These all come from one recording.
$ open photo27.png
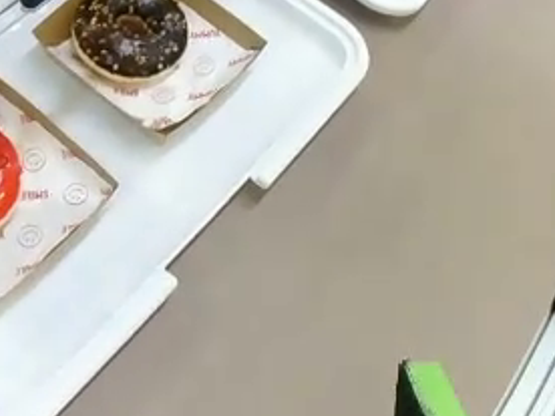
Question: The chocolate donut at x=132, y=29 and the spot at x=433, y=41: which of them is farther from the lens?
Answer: The spot at x=433, y=41

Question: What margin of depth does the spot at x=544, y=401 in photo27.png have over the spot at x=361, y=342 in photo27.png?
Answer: ~19.2 cm

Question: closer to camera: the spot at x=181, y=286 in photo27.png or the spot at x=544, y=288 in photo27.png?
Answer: The spot at x=181, y=286 in photo27.png

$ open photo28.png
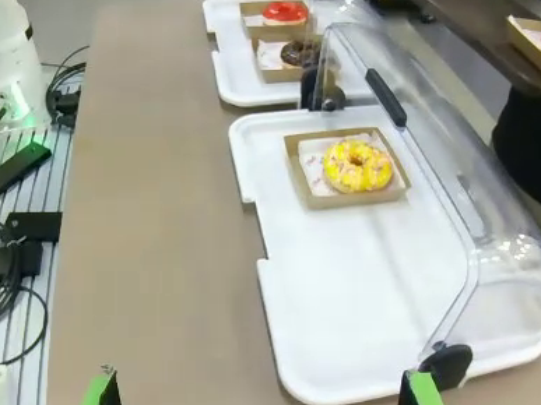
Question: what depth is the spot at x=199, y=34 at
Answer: ~102.2 cm

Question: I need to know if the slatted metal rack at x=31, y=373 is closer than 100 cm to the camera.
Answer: Yes

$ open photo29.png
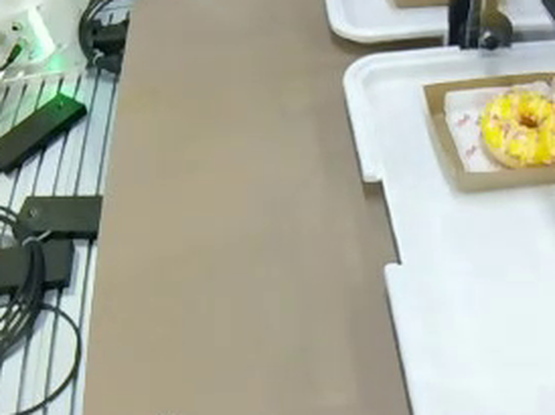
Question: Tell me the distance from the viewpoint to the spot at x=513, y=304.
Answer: ~53.9 cm

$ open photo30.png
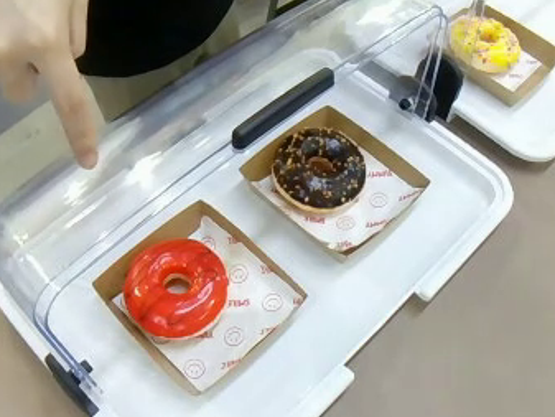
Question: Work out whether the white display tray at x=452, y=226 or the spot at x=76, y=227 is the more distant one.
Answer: The white display tray at x=452, y=226

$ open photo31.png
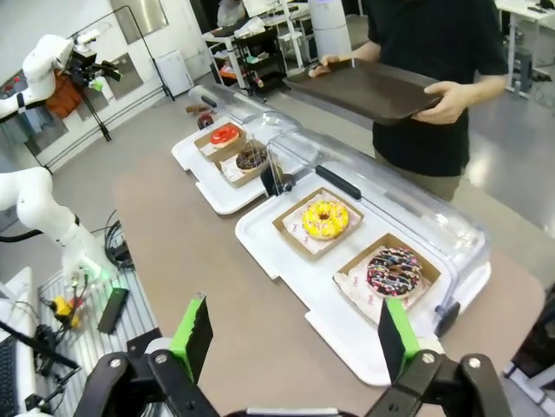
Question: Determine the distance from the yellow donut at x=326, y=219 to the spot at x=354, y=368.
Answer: ~31.5 cm

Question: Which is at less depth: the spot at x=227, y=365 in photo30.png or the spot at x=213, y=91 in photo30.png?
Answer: The spot at x=213, y=91 in photo30.png

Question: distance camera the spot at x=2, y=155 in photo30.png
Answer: ~177.5 cm

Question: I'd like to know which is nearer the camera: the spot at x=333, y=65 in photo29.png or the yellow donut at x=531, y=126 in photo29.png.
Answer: The yellow donut at x=531, y=126 in photo29.png

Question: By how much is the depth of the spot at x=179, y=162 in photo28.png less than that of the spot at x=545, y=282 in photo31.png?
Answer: 45.1 cm

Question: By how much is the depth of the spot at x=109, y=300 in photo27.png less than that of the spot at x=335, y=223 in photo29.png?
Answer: 13.8 cm

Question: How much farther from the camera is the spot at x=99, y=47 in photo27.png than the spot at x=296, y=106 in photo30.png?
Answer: 13.8 cm

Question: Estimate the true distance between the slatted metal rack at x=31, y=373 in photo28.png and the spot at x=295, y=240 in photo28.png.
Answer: ~41.2 cm

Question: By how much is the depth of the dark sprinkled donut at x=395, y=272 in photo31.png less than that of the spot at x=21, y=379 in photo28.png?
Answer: 11.2 cm

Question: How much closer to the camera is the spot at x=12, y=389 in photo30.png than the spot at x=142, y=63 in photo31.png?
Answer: 319.0 cm

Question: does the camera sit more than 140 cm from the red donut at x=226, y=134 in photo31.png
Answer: No

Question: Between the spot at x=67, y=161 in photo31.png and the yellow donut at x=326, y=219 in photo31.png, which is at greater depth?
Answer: The spot at x=67, y=161 in photo31.png

